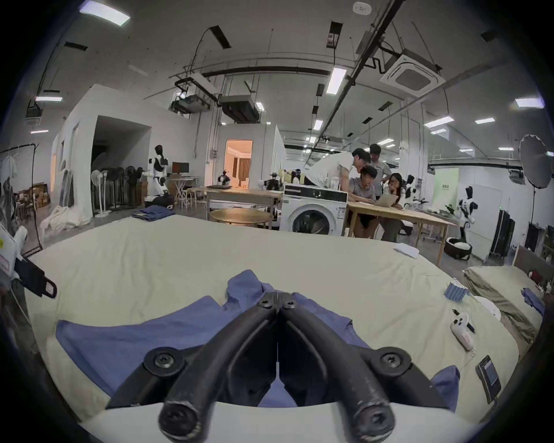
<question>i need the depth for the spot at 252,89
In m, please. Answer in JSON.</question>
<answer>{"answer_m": 5.65}</answer>
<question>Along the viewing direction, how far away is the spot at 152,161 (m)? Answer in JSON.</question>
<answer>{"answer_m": 2.77}</answer>
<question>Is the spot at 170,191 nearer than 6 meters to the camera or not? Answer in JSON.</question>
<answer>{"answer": true}</answer>
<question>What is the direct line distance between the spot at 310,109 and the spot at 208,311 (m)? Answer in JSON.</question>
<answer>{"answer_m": 9.30}</answer>
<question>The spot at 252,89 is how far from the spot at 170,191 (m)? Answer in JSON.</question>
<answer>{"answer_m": 5.60}</answer>
